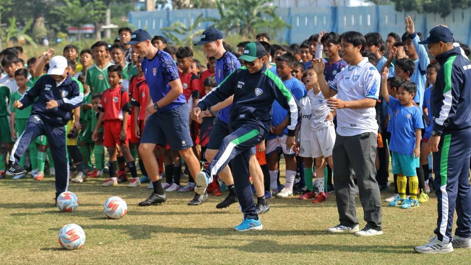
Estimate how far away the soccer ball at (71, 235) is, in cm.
641.0
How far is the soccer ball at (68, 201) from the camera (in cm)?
846.1
